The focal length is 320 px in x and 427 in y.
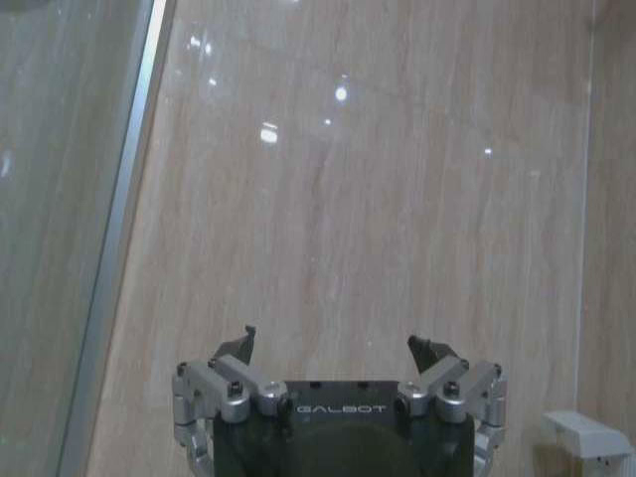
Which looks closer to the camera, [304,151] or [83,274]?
[83,274]

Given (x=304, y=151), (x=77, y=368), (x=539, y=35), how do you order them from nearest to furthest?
(x=77, y=368), (x=304, y=151), (x=539, y=35)

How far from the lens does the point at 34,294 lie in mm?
500

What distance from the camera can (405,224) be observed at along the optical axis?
2.445 feet

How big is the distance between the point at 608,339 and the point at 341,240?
26.62 inches

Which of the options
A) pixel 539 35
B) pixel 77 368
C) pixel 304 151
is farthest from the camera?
pixel 539 35

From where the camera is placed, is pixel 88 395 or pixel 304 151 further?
pixel 304 151

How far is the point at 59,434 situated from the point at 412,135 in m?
0.818

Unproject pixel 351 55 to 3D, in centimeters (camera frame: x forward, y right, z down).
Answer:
(75.6, 7.5, -33.3)

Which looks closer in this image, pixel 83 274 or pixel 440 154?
pixel 83 274

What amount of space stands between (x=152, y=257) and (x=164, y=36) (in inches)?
13.47

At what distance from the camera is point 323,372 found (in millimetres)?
662

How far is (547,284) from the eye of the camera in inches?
31.43

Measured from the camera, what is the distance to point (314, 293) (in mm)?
681

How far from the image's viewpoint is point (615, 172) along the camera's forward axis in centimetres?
80.5

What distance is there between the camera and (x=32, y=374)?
503mm

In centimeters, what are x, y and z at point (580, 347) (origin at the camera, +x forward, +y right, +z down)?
(79.3, 65.3, 19.4)

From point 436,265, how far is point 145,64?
695mm

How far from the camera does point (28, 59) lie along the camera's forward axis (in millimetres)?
592

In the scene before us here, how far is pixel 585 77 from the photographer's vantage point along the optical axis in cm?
88.7

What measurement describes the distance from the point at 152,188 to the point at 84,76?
190 mm

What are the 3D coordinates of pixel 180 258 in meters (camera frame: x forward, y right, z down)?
(0.632, -0.272, 0.022)

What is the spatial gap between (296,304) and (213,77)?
16.04 inches
